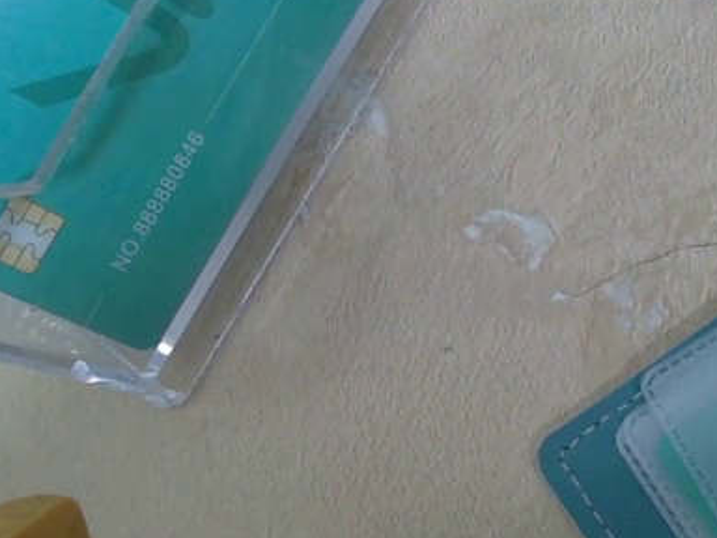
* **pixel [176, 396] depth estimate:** 0.141 meters
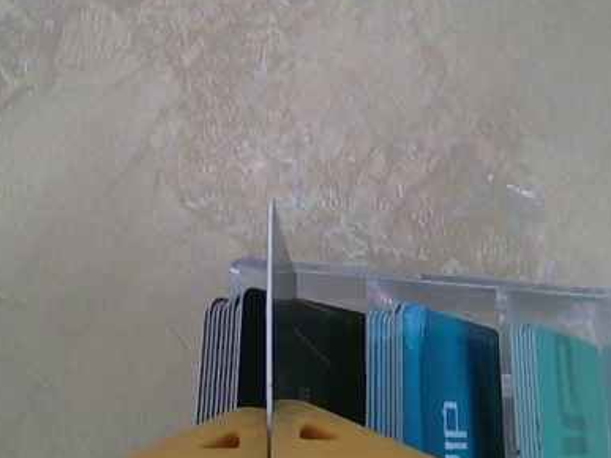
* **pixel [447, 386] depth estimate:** 0.155 meters
